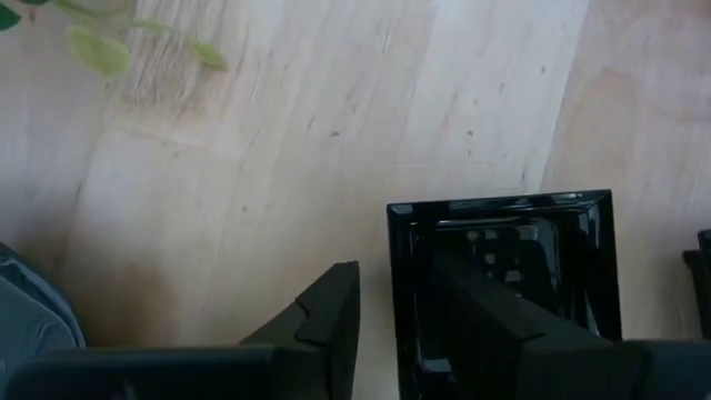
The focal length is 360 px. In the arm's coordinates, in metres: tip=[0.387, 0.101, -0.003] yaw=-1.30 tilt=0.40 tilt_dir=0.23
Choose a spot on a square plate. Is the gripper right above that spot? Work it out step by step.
Square plate: pixel (500, 267)
Going straight down, the gripper lands at: (391, 266)
Gap right in the picture ~ 0.029 m
Gap up in the picture ~ 0.001 m
Picture right, in the arm's axes = (cos(yaw), sin(yaw)) = (cos(-1.30), sin(-1.30)) = (0.267, -0.964)
Picture up, in the arm's axes = (-sin(yaw), cos(yaw)) = (0.964, 0.267)
Move = gap right * picture right + gap up * picture up = 0.029 * (0.267, -0.964) + 0.001 * (0.964, 0.267) = (0.009, -0.028) m
New position = tip + move = (0.387, 0.101) + (0.009, -0.028) = (0.396, 0.073) m
Length of the move = sqrt(0.009**2 + (-0.028)**2) = 0.029 m
Lined up (within 0.02 m)? 0.029 >= 0.02, so no
